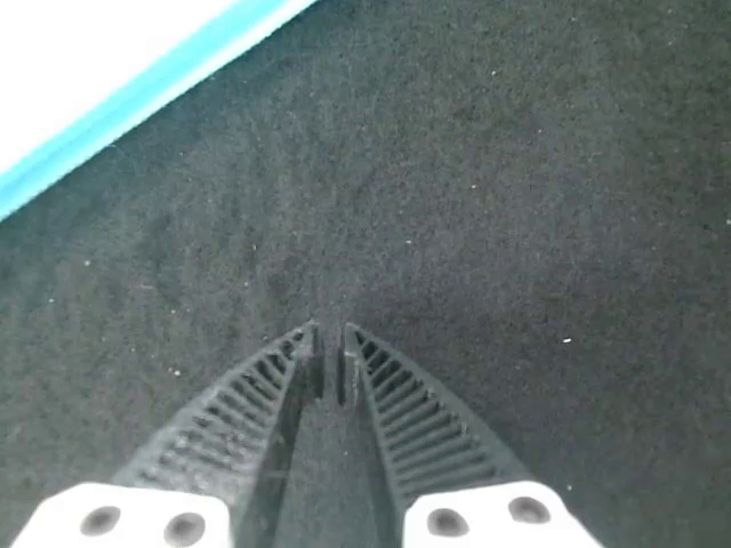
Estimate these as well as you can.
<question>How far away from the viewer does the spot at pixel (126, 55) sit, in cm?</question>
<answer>15.6 cm</answer>
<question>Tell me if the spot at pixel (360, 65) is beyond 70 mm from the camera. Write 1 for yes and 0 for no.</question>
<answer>1</answer>
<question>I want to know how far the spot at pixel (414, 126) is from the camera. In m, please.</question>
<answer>0.146 m</answer>
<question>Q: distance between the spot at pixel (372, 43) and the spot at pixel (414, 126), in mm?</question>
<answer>27 mm</answer>
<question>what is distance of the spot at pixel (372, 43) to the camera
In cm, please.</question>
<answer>14.9 cm</answer>
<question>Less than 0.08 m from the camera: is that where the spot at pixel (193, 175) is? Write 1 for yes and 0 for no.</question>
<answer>0</answer>
